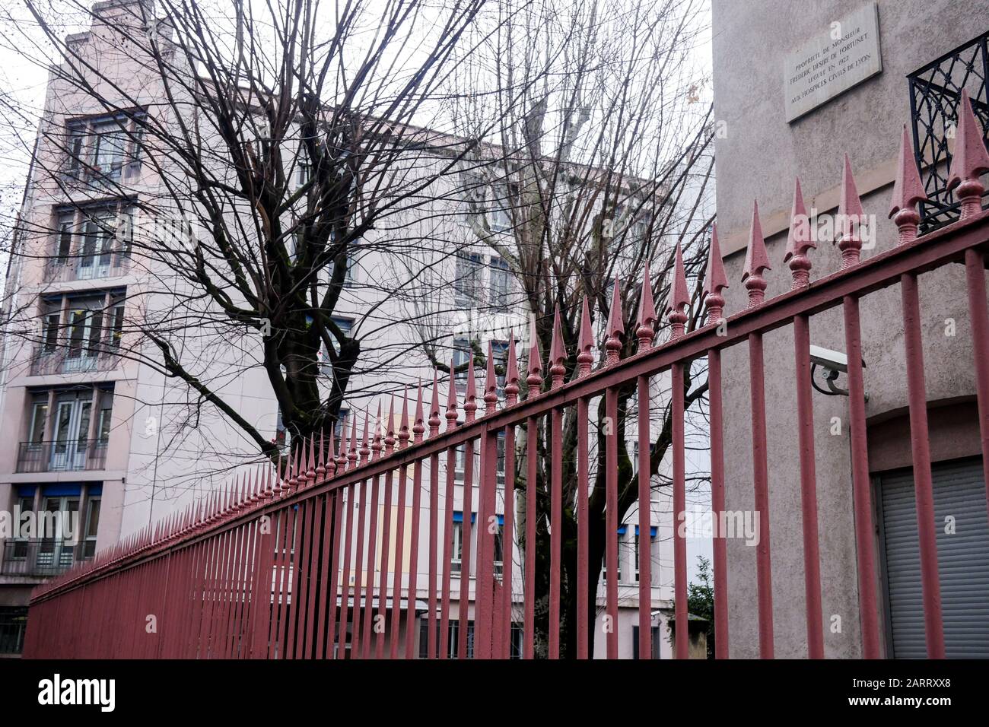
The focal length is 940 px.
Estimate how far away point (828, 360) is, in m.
6.410
